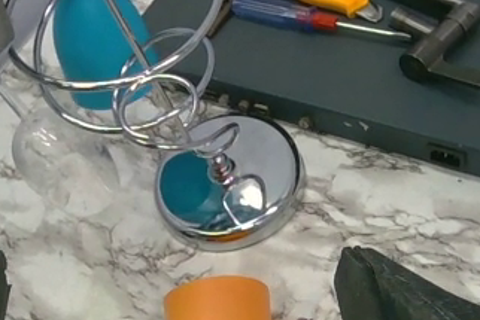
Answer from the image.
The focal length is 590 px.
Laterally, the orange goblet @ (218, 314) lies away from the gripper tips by 2.1cm right.
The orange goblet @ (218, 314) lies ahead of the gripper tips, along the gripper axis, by 12.2cm.
